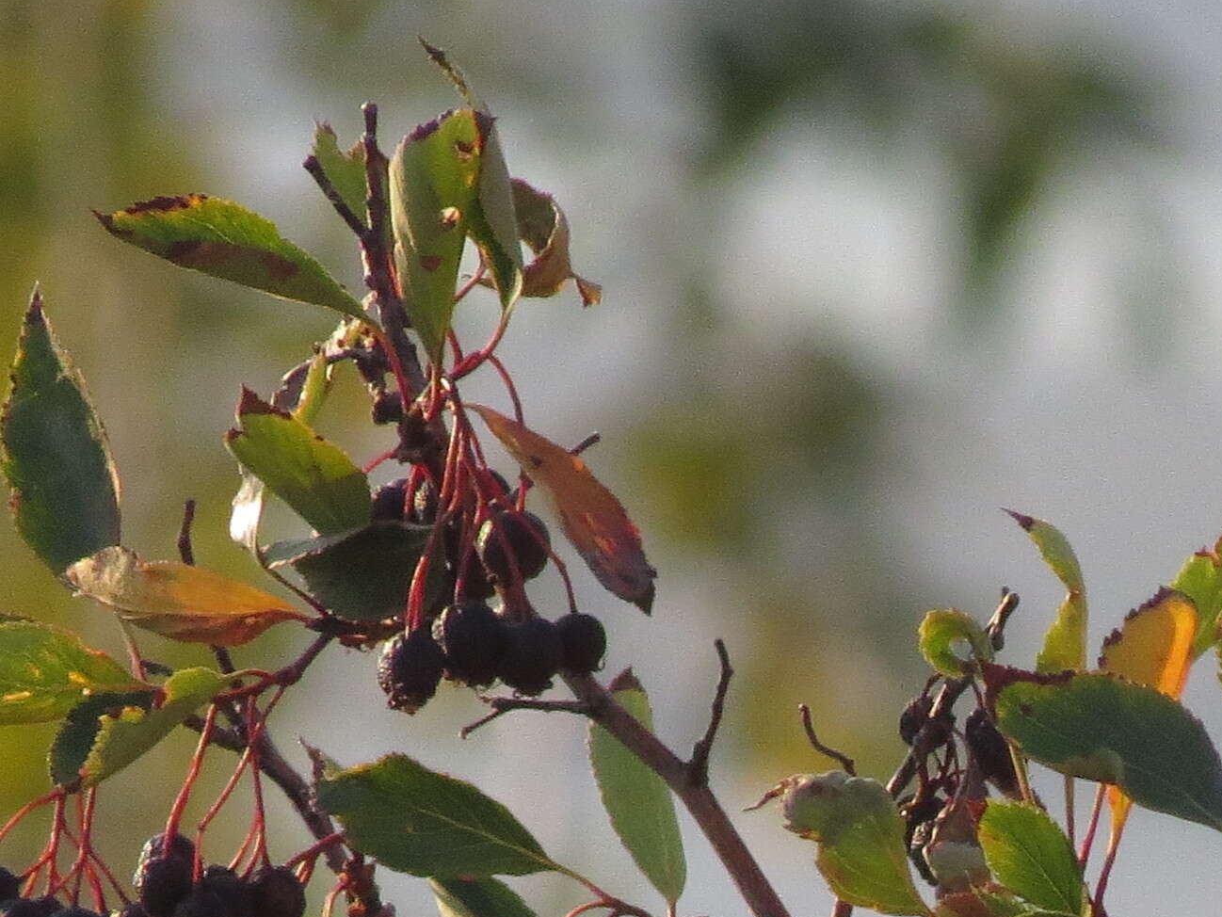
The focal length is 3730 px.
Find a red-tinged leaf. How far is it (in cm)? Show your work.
Position in the image: (178, 600)
Opposite edges: (66, 572), (299, 620)
Apparent size = √((299 - 66)² + (620 - 572)²) = 238 px
Physical size ≈ 3.4 cm
Depth = focal length · physical size / apparent size = 3730 · 3.4 / 238 = 53.3 cm
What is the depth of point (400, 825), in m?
0.524
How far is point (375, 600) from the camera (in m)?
0.517
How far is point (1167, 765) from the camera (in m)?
0.504
